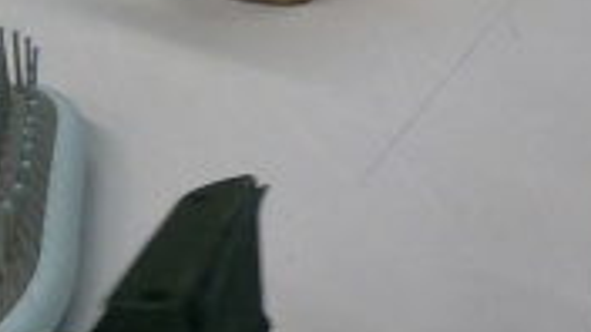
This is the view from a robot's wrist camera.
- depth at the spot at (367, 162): 8.3in
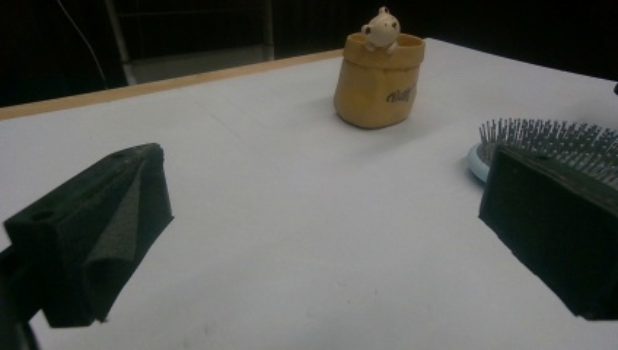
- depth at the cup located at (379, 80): 15.3in
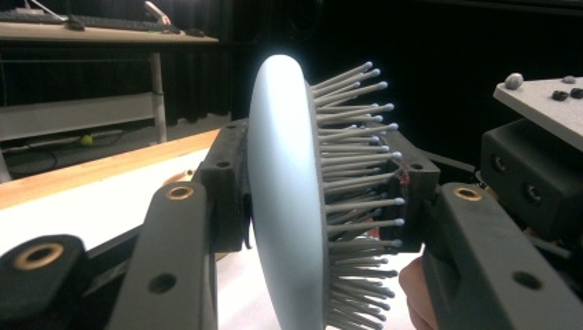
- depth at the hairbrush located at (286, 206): 3.0in
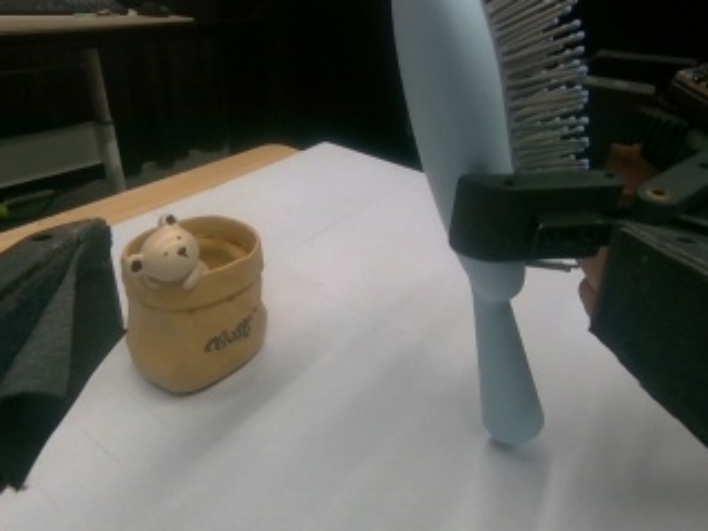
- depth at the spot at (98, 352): 3.1in
